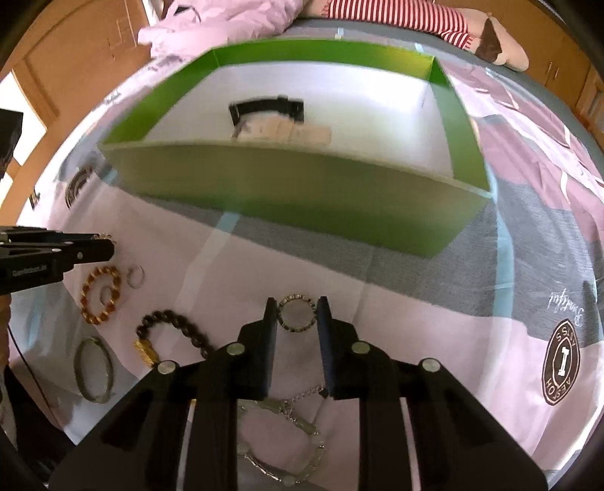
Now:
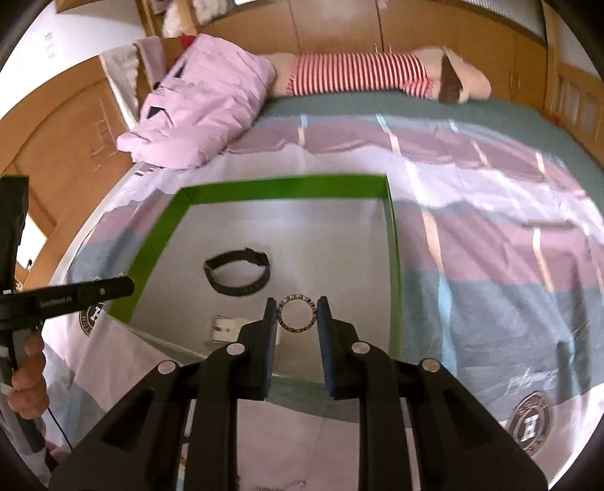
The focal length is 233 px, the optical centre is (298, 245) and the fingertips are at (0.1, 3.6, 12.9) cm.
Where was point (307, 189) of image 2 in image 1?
[354, 54]
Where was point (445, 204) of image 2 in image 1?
[483, 114]
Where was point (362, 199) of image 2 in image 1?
[409, 75]
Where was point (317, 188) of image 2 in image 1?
[365, 55]
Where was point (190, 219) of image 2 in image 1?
[216, 77]
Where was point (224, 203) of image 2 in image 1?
[256, 63]
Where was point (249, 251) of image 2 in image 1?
[282, 100]
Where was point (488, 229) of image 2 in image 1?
[524, 146]
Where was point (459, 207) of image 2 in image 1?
[497, 120]
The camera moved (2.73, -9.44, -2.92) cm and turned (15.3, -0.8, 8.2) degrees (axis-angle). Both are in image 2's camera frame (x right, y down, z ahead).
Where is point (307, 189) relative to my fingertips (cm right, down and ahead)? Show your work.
Match in image 1: (354, 54)
Lens distortion: too large to triangulate
Estimated depth ~ 26.3 cm
Right of the camera ~ 1.0 cm
Down from the camera ~ -6.5 cm
From the fingertips = (right, down, depth) - fingertips = (1.0, -6.5, 26.3) - (0.1, 3.6, 12.9) = (0.9, -10.1, 13.4) cm
Between the fingers? no
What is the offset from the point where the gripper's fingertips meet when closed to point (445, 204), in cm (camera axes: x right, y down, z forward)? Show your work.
Match in image 1: (483, 114)
Lens distortion: too large to triangulate
Estimated depth ~ 26.9 cm
Right of the camera ~ 20.1 cm
Down from the camera ~ -5.6 cm
From the fingertips = (right, down, depth) - fingertips = (20.1, -5.6, 26.9) - (0.1, 3.6, 12.9) = (20.0, -9.2, 14.0) cm
Between the fingers? no
